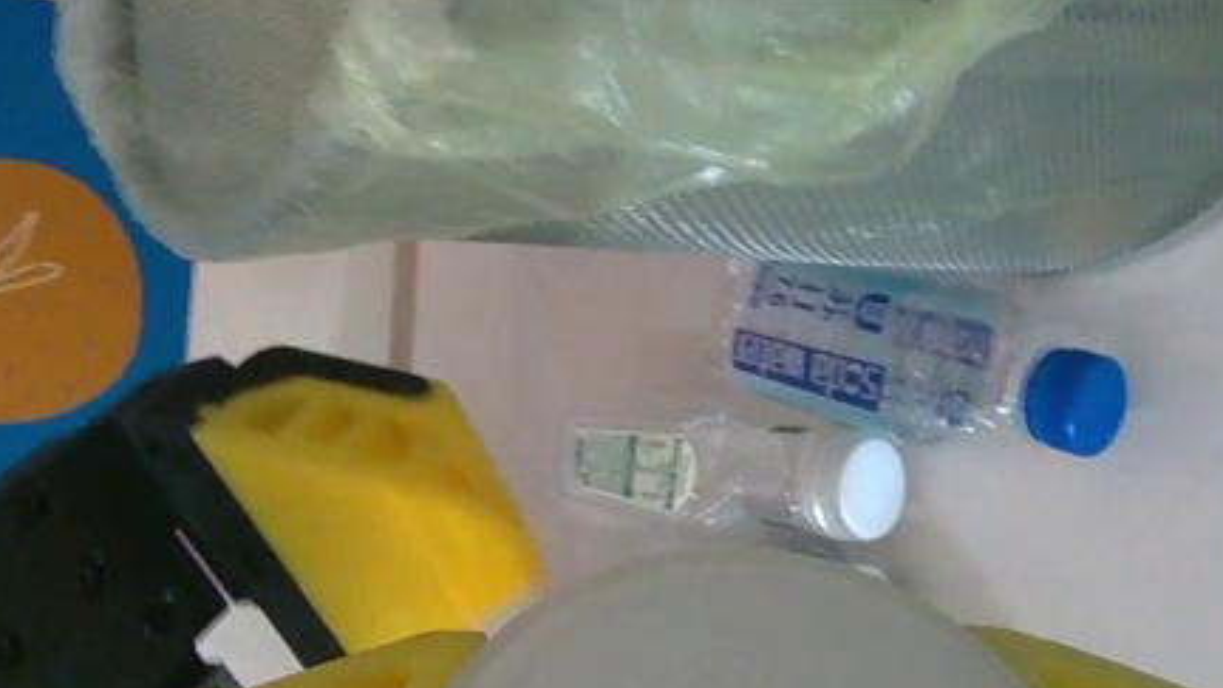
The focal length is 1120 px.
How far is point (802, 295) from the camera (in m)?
0.40
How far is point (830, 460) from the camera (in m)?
0.41
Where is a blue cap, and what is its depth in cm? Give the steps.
Position in the image: (1071, 389)
Opposite edges: (1058, 450), (1090, 353)
Size in pixels = √((1090 − 1058)² + (450 − 353)²) = 102 px
Physical size ≈ 3.1 cm
Distance from the camera = focal length × physical size ÷ size in pixels = 1120 × 3.1 ÷ 102 = 34.0 cm
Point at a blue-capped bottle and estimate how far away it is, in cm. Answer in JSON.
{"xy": [910, 358], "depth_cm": 36.7}
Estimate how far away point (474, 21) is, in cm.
14.2
